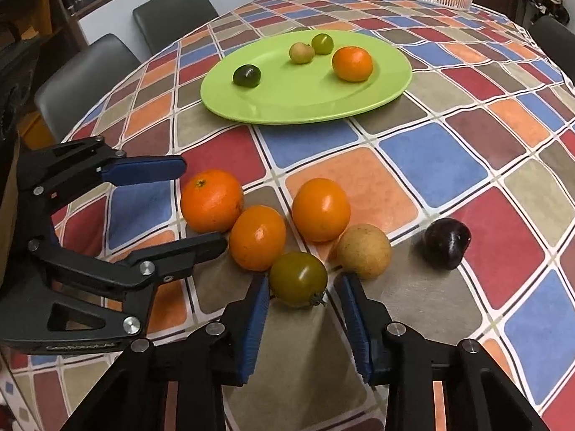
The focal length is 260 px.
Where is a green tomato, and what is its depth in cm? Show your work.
Location: (298, 278)
Endpoints: (298, 251), (298, 308)
Apparent size = 308 - 251 = 57 px
Actual size ≈ 2.7 cm
Depth = focal length × actual size / apparent size = 260 × 2.7 / 57 = 12.3 cm
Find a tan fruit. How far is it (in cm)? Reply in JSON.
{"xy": [364, 251], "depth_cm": 11.8}
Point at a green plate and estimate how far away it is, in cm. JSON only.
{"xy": [301, 102], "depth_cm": 21.8}
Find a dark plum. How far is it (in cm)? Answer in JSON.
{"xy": [446, 243], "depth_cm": 11.8}
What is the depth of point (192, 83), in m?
0.292
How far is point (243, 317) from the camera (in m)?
0.082
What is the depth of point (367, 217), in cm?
15.4
